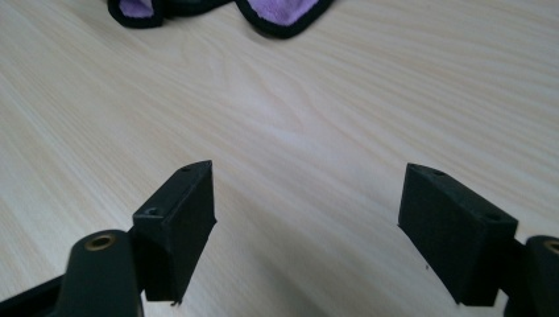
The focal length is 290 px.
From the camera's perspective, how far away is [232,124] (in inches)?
6.64

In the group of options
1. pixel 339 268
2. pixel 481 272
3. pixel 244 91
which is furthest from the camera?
pixel 244 91

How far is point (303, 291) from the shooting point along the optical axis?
12.3 cm

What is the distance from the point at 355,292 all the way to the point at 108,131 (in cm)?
16.0

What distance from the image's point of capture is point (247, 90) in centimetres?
18.1

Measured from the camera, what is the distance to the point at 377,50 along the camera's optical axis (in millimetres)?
194

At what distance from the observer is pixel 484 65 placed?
0.183 m

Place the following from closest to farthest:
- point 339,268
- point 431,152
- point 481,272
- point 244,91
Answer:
point 481,272
point 339,268
point 431,152
point 244,91

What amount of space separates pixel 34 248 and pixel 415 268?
0.579 ft

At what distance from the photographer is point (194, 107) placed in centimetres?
17.6

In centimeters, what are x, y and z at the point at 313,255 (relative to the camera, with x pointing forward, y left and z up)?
(13.0, -1.5, -4.4)

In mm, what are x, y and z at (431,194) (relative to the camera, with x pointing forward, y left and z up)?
(83, -44, -11)

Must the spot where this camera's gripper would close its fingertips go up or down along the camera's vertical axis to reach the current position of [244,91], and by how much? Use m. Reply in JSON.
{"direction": "up", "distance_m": 0.048}

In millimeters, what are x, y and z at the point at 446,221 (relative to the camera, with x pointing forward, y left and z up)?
(77, -45, -17)

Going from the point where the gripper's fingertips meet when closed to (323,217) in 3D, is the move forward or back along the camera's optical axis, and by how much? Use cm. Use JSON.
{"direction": "forward", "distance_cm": 2.6}

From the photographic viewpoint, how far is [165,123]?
17.1 centimetres

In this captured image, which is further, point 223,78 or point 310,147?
point 223,78

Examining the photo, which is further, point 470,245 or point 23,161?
point 23,161

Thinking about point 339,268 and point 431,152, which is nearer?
point 339,268

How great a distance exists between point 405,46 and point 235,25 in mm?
123

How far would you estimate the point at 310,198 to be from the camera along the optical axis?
143mm

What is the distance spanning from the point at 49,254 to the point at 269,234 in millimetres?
104

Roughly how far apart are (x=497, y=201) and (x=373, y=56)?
113mm

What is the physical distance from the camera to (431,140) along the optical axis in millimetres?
157

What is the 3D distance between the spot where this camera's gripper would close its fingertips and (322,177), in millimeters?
39

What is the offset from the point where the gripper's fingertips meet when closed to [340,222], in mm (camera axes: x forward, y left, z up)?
(24, -21, -24)

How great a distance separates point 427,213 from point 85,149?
6.94 inches
